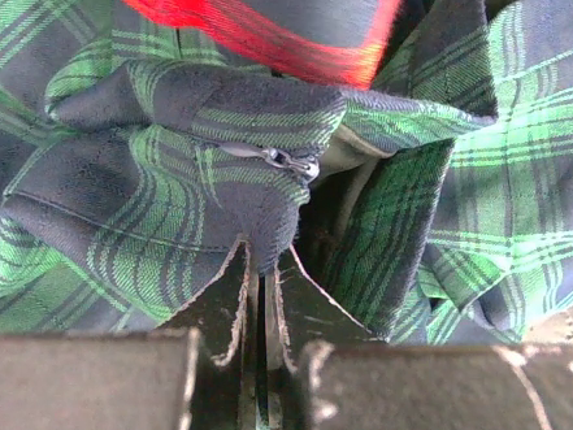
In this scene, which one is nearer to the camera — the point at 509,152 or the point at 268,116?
the point at 268,116

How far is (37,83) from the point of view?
256 millimetres

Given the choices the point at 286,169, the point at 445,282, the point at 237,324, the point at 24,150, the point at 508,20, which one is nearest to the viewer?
the point at 237,324

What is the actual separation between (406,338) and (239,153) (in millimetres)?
211

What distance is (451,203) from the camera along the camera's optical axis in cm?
29.0

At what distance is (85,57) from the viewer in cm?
25.2

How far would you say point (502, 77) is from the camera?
242 millimetres

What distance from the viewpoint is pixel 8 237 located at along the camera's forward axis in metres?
0.24

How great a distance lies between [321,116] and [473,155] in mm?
177

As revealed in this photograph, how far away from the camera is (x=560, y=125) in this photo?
0.881 feet

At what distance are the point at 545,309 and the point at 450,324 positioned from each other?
0.208 feet

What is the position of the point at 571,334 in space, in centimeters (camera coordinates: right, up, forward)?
(22.3, -9.3, 41.0)

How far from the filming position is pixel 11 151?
0.26 m

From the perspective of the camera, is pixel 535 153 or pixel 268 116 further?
pixel 535 153

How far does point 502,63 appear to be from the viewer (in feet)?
0.78

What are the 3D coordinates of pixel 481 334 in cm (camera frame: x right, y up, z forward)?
(13.7, -8.4, 36.8)

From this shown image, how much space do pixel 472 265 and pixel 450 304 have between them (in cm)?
7.0

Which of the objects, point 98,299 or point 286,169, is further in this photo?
point 98,299

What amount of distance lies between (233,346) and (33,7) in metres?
0.24

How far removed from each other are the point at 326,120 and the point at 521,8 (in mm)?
166

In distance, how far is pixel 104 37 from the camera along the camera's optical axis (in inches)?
10.06

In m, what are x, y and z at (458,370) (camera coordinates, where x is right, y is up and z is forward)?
(0.011, -0.010, 0.034)

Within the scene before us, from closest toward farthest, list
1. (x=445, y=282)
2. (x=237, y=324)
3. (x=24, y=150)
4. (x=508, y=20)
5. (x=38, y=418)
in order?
(x=38, y=418), (x=237, y=324), (x=508, y=20), (x=24, y=150), (x=445, y=282)
